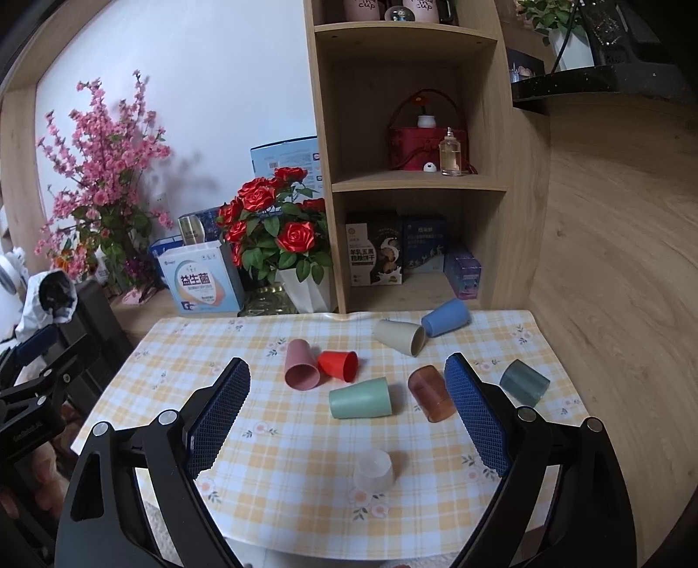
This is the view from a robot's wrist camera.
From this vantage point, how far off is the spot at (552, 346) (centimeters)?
51.9
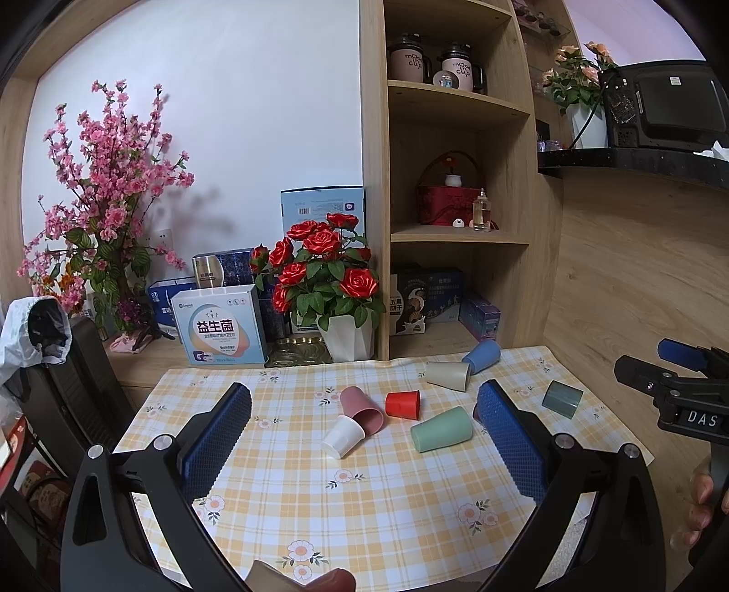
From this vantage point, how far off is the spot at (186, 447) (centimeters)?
6.6
